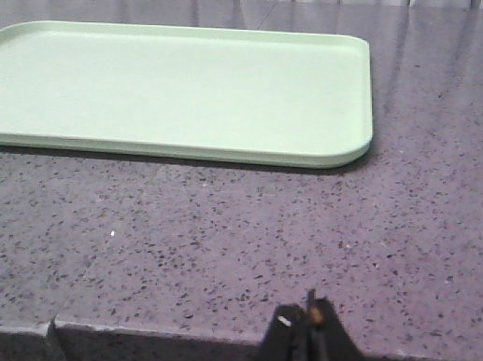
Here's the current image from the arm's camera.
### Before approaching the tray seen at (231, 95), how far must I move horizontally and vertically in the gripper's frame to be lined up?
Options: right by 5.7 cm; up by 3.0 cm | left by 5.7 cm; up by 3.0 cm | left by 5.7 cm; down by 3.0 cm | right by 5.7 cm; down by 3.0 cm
left by 5.7 cm; up by 3.0 cm

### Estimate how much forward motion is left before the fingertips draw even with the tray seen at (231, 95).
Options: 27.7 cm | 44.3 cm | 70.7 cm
27.7 cm

